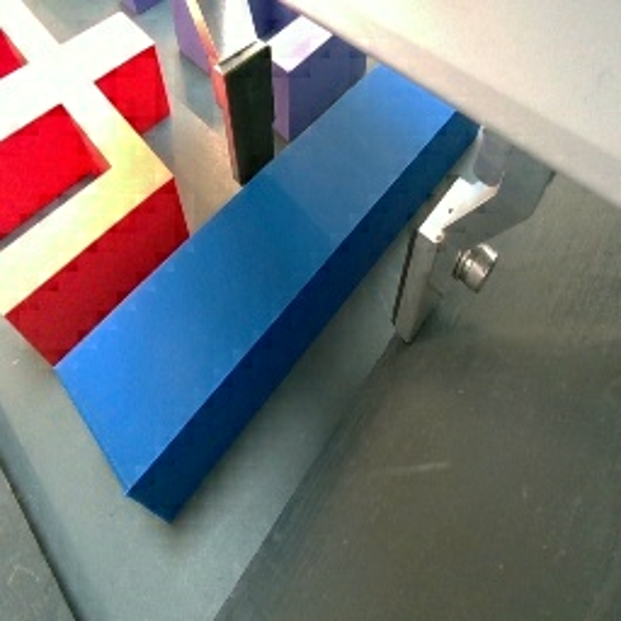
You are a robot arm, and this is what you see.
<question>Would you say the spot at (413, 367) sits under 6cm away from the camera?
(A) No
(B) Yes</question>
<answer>(A) No</answer>
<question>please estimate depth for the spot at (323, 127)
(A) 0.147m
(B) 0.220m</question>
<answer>(A) 0.147m</answer>
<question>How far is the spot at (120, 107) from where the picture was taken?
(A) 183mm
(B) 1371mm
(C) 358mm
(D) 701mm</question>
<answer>(A) 183mm</answer>
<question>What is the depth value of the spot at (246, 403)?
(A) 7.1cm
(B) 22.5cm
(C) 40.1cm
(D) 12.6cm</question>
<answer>(D) 12.6cm</answer>
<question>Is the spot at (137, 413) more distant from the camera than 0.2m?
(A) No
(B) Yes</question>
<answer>(A) No</answer>
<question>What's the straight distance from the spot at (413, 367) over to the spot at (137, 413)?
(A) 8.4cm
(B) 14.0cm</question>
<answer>(A) 8.4cm</answer>
